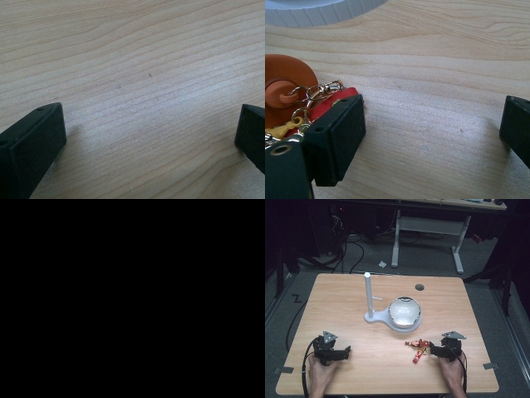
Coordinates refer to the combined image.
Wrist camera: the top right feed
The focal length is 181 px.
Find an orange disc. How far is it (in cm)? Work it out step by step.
Location: (272, 88)
Opposite edges: (280, 55), (280, 123)
Size in pixels = 123 - 55 = 68 px
Real size ≈ 3.4 cm
Depth = focal length · real size / size in pixels = 181 · 3.4 / 68 = 9.0 cm
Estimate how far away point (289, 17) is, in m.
0.133
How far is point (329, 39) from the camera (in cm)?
13.4
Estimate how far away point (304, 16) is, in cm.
13.3
